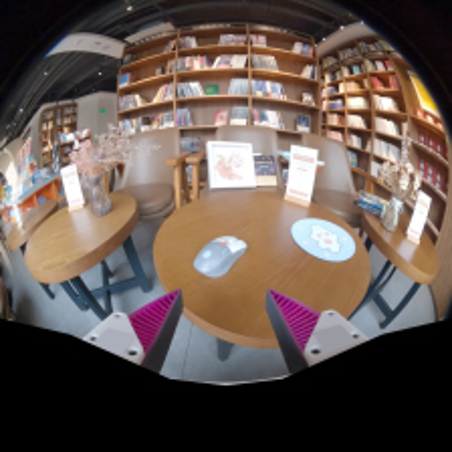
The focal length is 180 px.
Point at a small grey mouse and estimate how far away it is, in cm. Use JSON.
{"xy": [214, 259], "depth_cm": 33.1}
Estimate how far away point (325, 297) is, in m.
0.272
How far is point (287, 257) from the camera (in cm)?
37.8
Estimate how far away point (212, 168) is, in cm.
98.9
